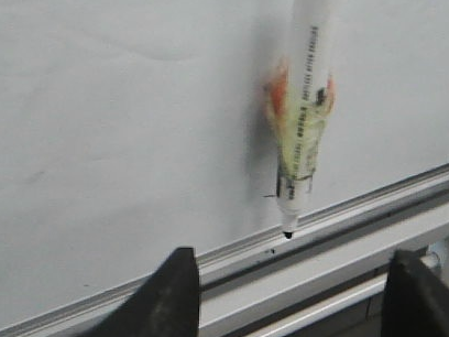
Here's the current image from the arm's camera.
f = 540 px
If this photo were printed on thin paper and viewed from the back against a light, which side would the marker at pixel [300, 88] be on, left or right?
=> Left
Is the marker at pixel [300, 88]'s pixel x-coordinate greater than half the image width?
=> Yes
